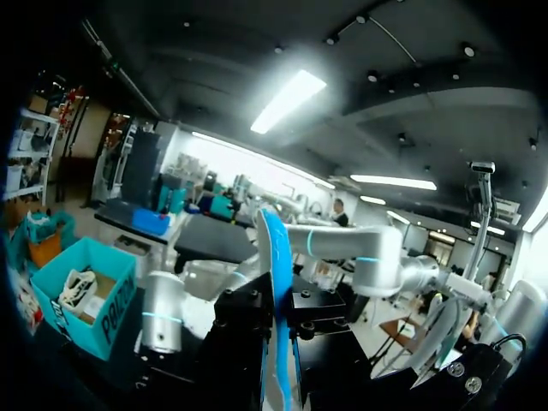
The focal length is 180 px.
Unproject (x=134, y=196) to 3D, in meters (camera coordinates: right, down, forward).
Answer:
(-1.424, -0.136, 1.349)

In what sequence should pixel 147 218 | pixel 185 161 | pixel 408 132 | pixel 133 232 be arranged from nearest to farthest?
1. pixel 133 232
2. pixel 147 218
3. pixel 408 132
4. pixel 185 161

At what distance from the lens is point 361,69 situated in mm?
1551

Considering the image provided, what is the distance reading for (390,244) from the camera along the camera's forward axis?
0.38m

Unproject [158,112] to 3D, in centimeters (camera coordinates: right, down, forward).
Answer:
(-328.5, -266.8, 358.6)

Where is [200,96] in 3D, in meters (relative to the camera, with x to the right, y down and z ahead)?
(-1.911, -2.778, 3.465)

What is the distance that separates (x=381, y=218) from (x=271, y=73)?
519.6 cm

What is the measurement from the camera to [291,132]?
381.7cm

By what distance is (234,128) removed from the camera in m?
4.68

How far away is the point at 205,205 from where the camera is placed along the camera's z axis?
11.411ft

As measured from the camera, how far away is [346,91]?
206.7 centimetres

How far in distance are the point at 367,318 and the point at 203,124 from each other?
5.93 metres

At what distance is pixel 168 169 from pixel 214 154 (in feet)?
4.77

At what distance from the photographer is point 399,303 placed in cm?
302.9

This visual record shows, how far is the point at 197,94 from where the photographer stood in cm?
342.0

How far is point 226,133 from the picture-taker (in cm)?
464.0

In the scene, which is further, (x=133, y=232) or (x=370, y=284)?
(x=133, y=232)

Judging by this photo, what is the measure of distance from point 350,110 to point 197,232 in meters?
2.58

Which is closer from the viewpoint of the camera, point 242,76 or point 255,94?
point 242,76

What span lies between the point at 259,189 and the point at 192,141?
443.1 centimetres

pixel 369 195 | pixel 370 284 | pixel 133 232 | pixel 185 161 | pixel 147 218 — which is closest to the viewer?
pixel 370 284

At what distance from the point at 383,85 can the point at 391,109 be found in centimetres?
35.9

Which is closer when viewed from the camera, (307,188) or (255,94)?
(255,94)
